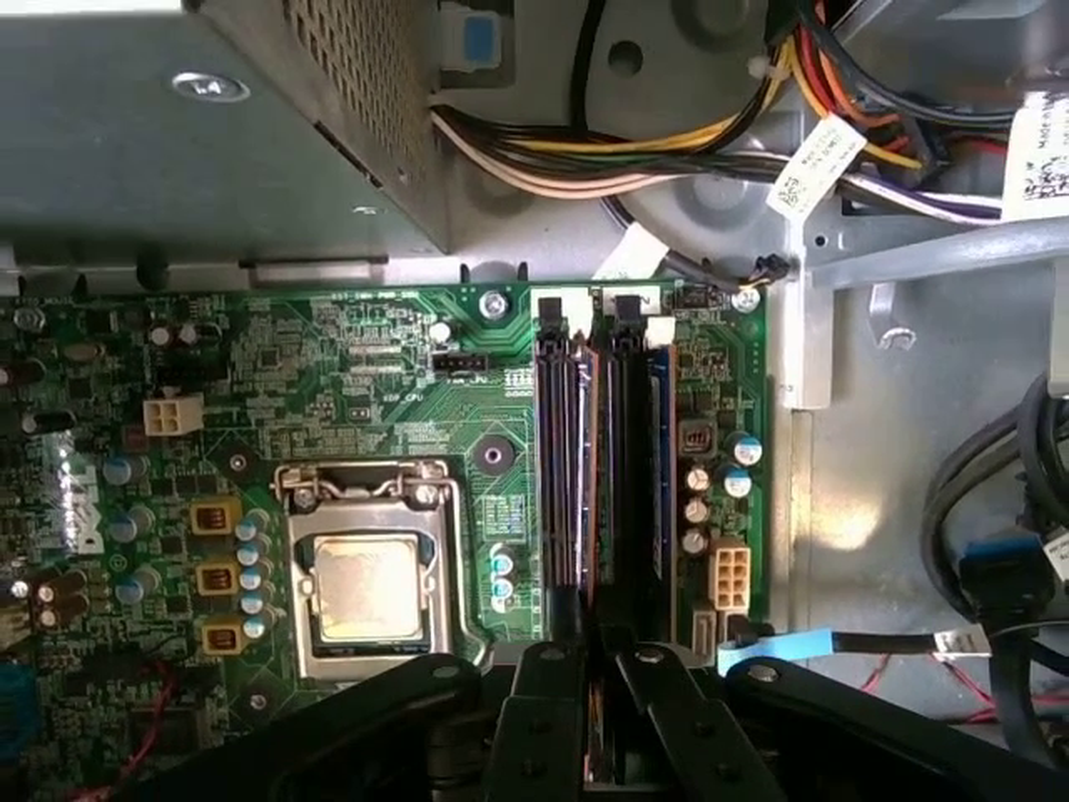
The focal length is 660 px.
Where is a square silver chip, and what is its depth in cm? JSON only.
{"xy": [369, 588], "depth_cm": 19.3}
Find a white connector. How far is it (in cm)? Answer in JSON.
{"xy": [169, 416], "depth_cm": 18.0}
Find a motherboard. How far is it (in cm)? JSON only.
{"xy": [273, 497], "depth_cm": 19.3}
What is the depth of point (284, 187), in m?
0.10
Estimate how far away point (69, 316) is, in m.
0.19
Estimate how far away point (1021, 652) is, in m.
0.18
